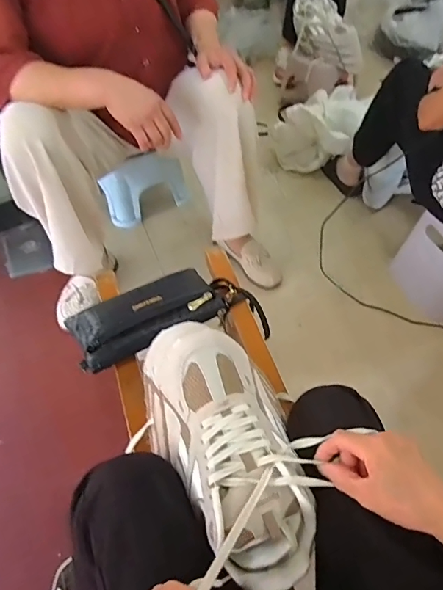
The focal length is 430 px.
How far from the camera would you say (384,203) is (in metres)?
1.324

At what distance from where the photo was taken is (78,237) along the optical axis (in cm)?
90.7

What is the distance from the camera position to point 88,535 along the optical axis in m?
0.415

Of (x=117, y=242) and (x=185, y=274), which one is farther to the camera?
(x=117, y=242)

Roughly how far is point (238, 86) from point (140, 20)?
0.234 metres

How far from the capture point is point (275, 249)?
1.173 m

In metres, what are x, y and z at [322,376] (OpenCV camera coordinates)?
(0.233, 0.187, 0.959)

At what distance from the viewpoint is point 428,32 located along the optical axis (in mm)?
1784

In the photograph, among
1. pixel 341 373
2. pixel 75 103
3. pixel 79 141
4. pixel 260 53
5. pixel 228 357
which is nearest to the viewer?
pixel 228 357

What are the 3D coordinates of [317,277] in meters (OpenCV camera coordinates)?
(0.258, -0.047, 1.128)

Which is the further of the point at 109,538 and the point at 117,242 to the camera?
the point at 117,242

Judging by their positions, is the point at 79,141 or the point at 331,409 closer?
the point at 331,409

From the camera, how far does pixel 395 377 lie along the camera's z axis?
959 millimetres

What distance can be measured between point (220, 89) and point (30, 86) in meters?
0.325

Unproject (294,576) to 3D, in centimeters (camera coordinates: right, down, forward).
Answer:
(7.1, 27.1, 39.9)

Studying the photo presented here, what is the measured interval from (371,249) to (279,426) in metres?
0.902

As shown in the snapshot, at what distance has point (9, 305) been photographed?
966 millimetres

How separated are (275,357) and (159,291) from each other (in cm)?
42.7

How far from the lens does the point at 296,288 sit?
1119mm

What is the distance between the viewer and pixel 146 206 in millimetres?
1323

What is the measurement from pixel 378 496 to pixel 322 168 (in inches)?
50.26

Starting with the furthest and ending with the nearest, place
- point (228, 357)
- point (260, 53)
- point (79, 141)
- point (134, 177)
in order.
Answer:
point (260, 53) > point (134, 177) > point (79, 141) > point (228, 357)

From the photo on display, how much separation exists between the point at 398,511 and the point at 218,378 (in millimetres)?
210
